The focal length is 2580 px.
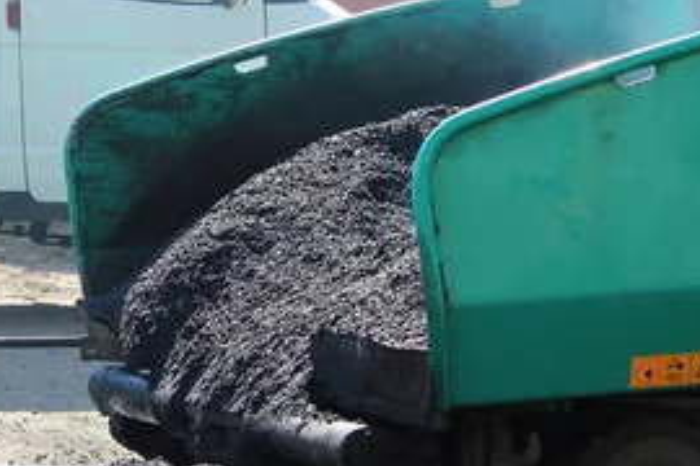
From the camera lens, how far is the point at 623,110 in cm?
697

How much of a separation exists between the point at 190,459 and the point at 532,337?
6.14 ft

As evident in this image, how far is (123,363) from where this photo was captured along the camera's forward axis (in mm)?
8594

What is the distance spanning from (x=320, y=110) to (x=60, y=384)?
3.25m

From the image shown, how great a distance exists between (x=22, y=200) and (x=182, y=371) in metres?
5.55

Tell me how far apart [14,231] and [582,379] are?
736 centimetres

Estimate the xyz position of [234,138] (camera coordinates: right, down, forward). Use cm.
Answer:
(-41, -33, 910)

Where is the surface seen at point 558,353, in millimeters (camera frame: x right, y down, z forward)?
(563, 326, 7030)

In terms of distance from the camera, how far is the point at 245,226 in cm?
849

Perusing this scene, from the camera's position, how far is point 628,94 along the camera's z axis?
6.97 meters

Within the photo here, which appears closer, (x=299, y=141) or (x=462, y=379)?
(x=462, y=379)

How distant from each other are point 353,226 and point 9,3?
5.46m

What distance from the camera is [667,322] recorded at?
7.09 metres

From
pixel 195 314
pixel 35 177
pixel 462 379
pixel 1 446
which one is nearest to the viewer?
pixel 462 379

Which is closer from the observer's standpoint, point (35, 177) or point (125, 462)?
point (125, 462)

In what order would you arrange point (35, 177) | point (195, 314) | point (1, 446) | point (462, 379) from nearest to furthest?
point (462, 379) → point (195, 314) → point (1, 446) → point (35, 177)

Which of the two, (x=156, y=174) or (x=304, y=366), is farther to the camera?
(x=156, y=174)

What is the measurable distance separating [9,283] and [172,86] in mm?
7120

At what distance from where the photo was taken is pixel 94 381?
28.3 feet

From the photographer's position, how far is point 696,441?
7456mm

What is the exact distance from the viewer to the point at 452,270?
6.86 metres

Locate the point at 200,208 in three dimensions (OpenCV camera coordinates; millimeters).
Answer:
(-528, -87, 9149)

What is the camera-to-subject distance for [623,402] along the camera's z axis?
290 inches
